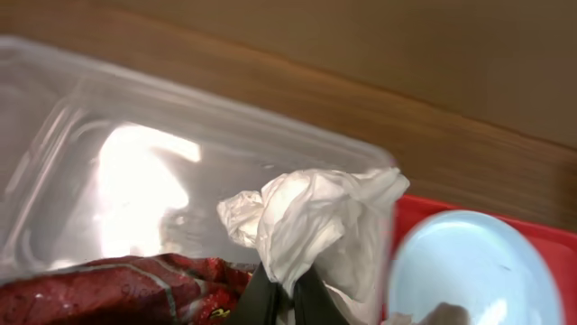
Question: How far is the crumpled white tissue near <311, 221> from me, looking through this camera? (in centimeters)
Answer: approx. 8.3 centimeters

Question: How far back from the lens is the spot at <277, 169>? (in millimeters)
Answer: approx. 312 millimeters

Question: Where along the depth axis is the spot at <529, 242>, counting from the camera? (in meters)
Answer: approx. 0.328 meters

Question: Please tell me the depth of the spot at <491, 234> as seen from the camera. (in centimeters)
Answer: approx. 31.8 centimeters

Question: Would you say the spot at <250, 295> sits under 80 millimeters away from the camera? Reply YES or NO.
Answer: YES

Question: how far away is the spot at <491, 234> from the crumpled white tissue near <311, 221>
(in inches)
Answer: approx. 12.8 inches

